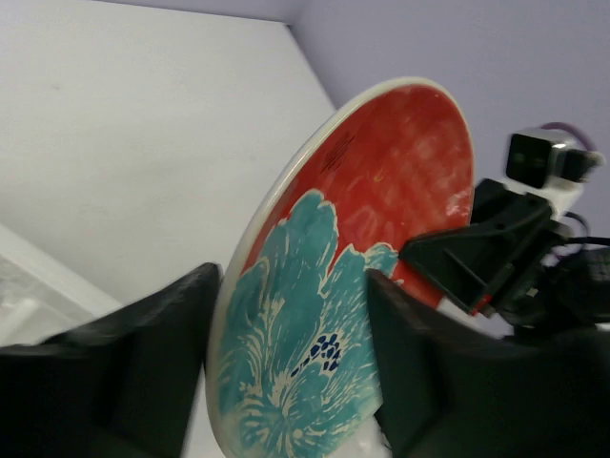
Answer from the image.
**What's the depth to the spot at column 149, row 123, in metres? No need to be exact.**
Roughly 0.52m.

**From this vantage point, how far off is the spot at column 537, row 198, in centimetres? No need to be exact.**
It's roughly 28cm from the lens.

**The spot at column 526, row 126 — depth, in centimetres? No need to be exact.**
It's about 64cm away.

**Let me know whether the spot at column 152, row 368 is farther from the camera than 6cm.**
Yes.

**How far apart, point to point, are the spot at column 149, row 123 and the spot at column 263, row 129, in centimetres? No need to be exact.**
Roughly 20cm.

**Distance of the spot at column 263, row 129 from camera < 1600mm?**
Yes.

